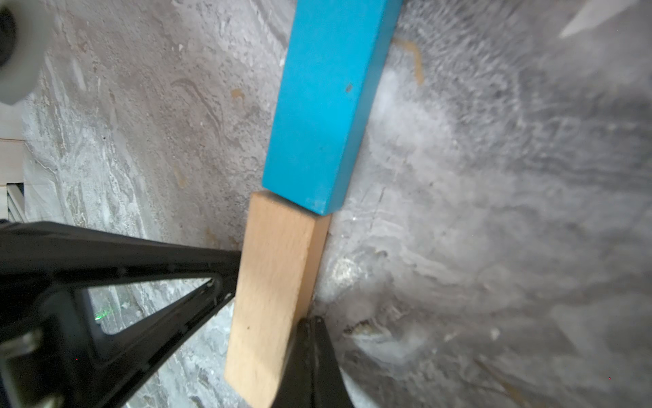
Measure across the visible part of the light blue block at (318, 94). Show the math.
Actual size ≈ 3.0 cm
Opposite edges: (281, 83), (370, 109)
Size in pixels = √((370 - 281)² + (109 - 83)²) = 93 px
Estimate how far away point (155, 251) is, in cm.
8.1
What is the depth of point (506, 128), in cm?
6.1
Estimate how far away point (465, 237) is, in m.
0.068
